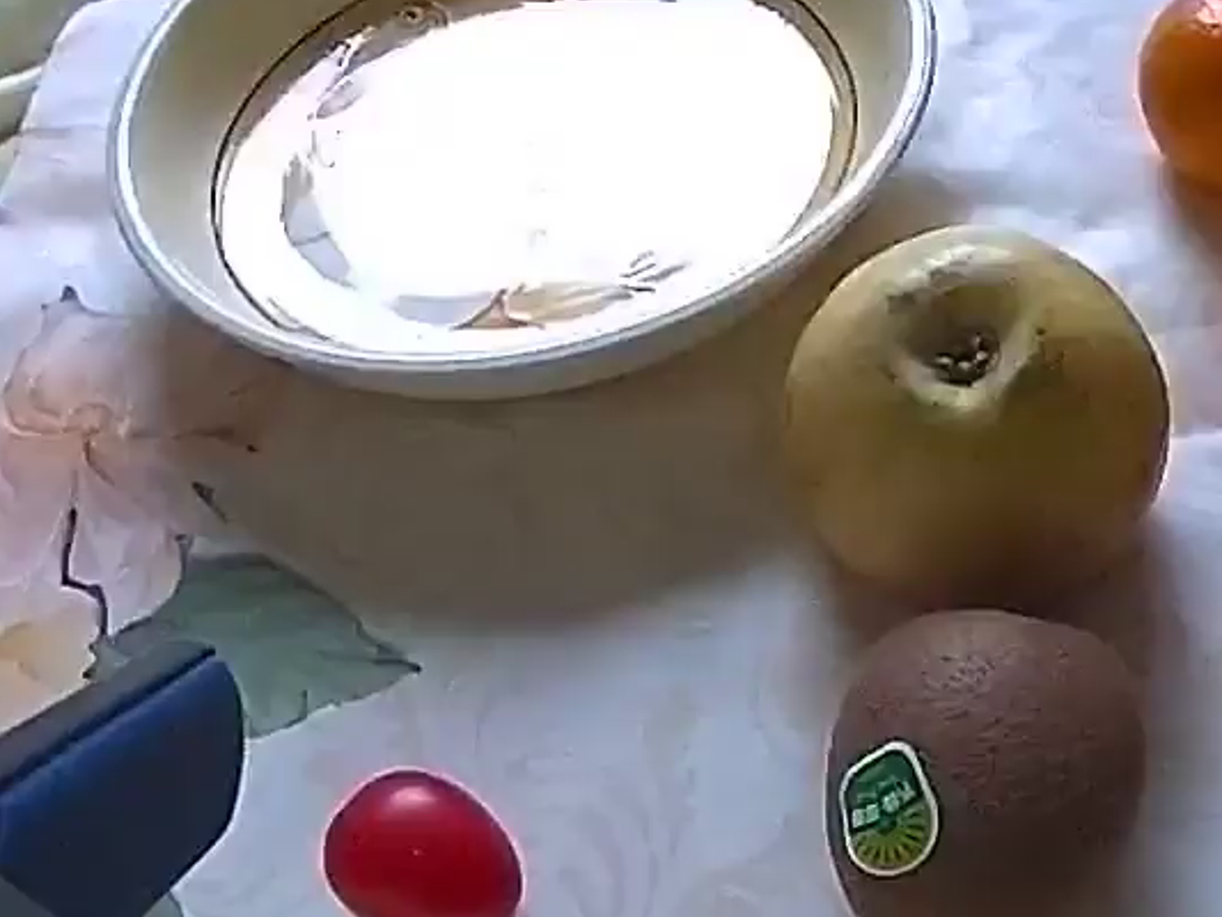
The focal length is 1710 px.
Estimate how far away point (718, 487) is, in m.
0.336
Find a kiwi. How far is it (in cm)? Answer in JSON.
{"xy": [982, 769], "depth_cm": 24.9}
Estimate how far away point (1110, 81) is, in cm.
41.1
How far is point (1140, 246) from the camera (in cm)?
37.2
